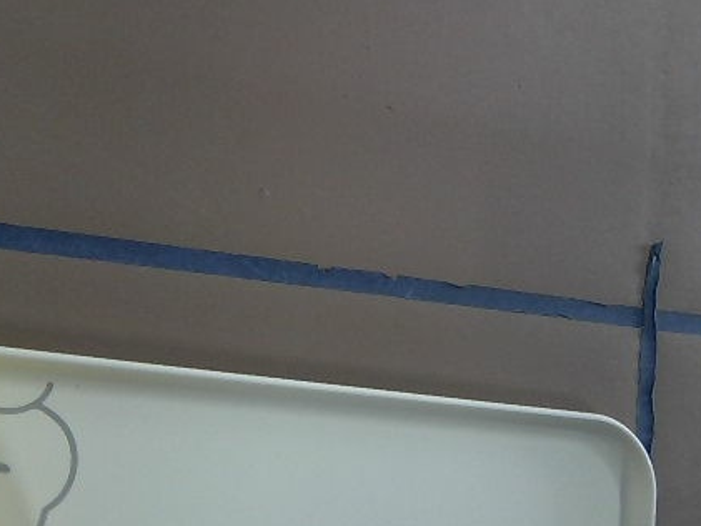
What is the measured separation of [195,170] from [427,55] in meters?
0.122

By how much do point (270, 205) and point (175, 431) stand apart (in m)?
0.100

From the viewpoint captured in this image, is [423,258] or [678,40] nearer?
[423,258]

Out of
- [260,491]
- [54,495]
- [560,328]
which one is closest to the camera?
[54,495]

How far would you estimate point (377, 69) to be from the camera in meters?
0.354

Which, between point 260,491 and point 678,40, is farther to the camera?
point 678,40

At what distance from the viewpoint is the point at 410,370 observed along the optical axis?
1.127 feet

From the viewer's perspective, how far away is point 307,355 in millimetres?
332

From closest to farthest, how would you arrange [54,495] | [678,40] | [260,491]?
1. [54,495]
2. [260,491]
3. [678,40]

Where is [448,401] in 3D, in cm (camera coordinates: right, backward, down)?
(4.2, -33.5, 6.0)

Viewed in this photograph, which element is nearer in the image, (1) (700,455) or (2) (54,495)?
(2) (54,495)

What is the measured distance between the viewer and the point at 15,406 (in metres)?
0.299

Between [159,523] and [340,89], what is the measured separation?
197 mm

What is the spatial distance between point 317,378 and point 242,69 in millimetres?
138

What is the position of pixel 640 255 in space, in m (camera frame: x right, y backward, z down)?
(0.144, -0.381, -0.004)

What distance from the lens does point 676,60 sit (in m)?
0.399

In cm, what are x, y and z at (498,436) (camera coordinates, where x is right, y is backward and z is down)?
(6.7, -34.9, 7.8)

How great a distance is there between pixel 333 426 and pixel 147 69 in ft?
0.558

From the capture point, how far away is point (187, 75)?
1.085 feet

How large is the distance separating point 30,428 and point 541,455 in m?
0.216

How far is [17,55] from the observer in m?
0.313

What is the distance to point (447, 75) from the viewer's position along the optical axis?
36.3 centimetres

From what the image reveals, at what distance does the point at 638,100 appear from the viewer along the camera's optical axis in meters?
0.390
